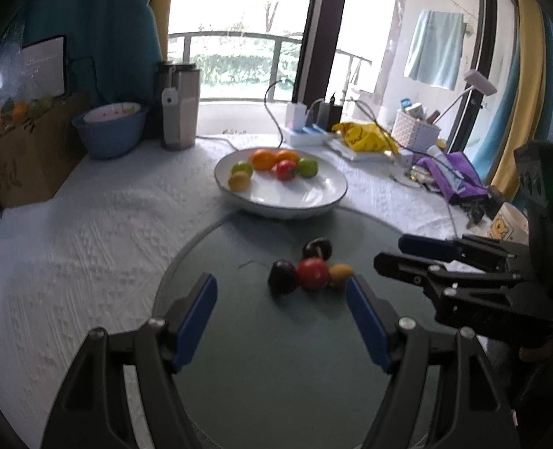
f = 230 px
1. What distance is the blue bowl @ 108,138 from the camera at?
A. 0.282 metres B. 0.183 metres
A
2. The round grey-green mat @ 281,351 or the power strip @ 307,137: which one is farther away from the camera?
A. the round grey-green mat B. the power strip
B
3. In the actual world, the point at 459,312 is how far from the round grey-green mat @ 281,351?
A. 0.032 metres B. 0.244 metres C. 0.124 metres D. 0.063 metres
C
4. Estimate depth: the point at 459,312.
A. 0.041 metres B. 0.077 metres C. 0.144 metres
B
